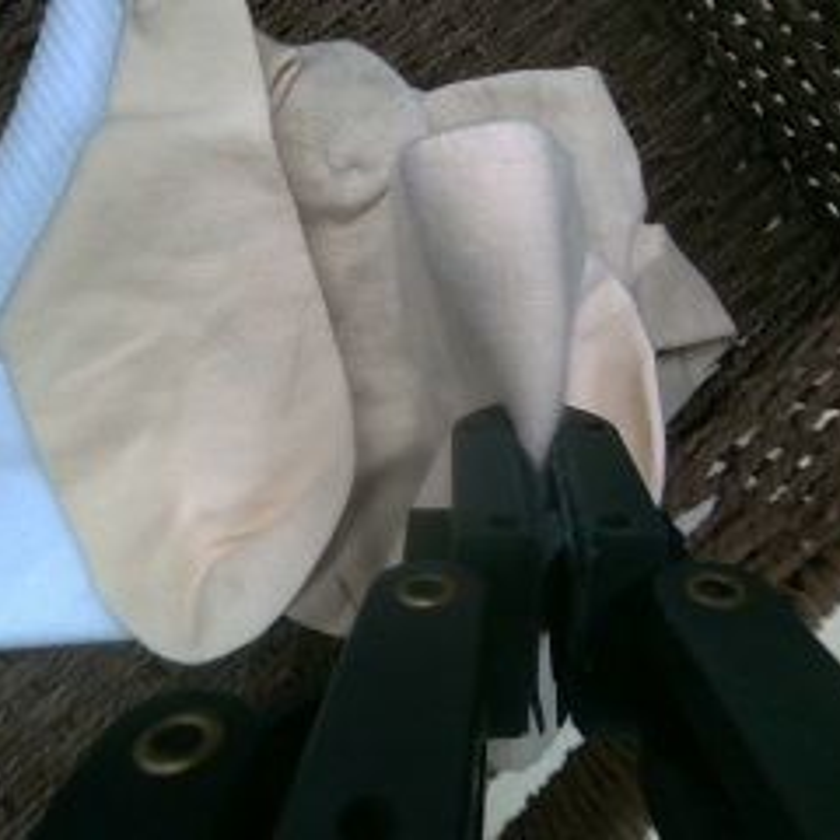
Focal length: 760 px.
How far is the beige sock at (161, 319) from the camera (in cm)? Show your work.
True size ≈ 12.9 cm
Endpoints: (106, 115), (248, 639)
Apparent size = √((248 − 106)² + (639 − 115)²) = 543 px
Depth = focal length × true size / apparent size = 760 × 12.9 / 543 = 18.1 cm
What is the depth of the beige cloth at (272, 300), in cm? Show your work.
True size ≈ 17.8 cm
Endpoints: (26, 411), (629, 140)
Apparent size = √((629 − 26)² + (411 − 140)²) = 661 px
Depth = focal length × true size / apparent size = 760 × 17.8 / 661 = 20.5 cm
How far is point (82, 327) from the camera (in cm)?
18.4
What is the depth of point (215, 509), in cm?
20.0
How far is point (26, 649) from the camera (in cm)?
20.4
